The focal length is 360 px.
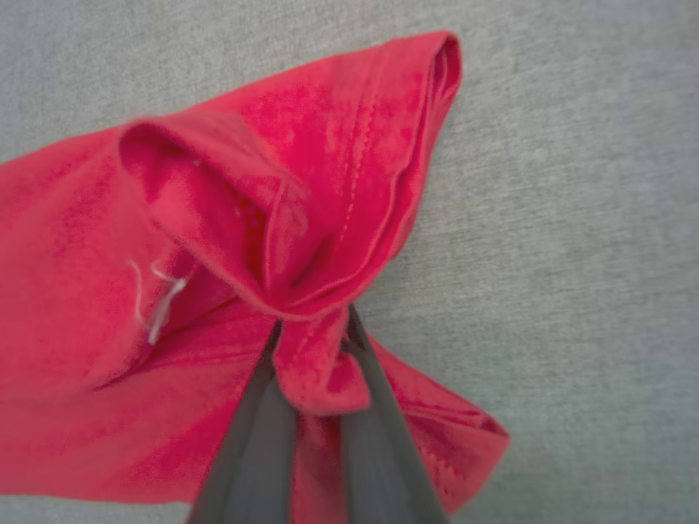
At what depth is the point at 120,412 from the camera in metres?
0.126

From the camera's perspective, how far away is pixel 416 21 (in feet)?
0.378

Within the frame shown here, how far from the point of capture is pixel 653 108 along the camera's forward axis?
0.343 feet

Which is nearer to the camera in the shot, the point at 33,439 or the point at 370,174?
the point at 370,174

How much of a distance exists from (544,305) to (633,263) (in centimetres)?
2.5

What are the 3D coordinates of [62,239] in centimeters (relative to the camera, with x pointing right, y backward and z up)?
(-11.1, -12.5, 0.9)

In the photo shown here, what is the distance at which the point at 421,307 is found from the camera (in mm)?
112

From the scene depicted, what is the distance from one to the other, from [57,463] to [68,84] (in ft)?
0.532

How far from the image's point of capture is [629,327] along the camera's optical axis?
104mm

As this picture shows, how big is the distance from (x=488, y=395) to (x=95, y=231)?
0.479 ft

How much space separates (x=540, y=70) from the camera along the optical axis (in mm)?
109

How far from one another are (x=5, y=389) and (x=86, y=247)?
0.076m

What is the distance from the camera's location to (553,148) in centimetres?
10.8

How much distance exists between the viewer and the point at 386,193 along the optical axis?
102mm

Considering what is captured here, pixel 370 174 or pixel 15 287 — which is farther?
pixel 15 287

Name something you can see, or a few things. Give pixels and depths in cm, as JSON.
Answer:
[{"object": "garment", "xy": [21, 290], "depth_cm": 13.0}]

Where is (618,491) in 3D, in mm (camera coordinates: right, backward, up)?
(74, -104, -63)
